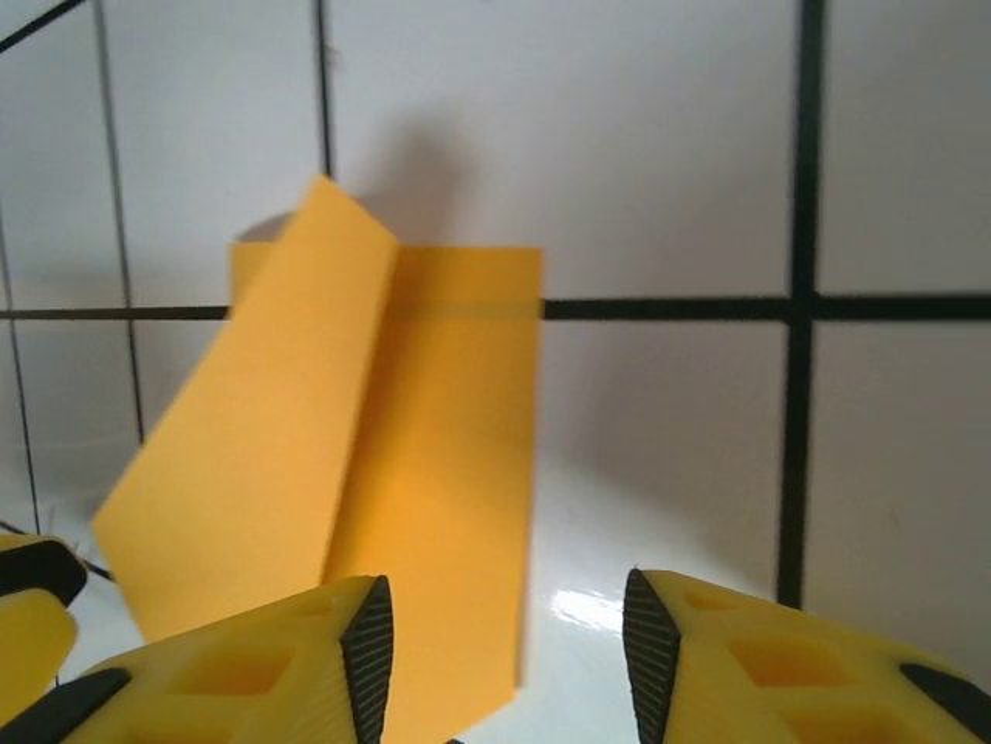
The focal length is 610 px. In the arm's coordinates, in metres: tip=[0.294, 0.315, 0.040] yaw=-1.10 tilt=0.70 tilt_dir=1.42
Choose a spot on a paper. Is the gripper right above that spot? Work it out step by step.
Paper: at (387, 434)
Going straight down, the gripper lands at: (589, 550)
Gap right in the image ≈ -0.049 m
Gap up in the image ≈ 0.018 m
Image right, in the arm's axes = (cos(yaw), sin(yaw)) = (cos(-1.10), sin(-1.10)) = (0.454, -0.891)
Image up, in the arm's axes = (-sin(yaw), cos(yaw)) = (0.891, 0.454)
Move = gap right × image right + gap up × image up = -0.049 × (0.454, -0.891) + 0.018 × (0.891, 0.454) = (-0.006, 0.052) m
Target = tip + move = (0.294, 0.315) + (-0.006, 0.052) = (0.288, 0.367) m
Distance to move = √((-0.006)² + 0.052²) = 0.052 m
Lined up (within 0.02 m)? 0.052 ≥ 0.02, so no
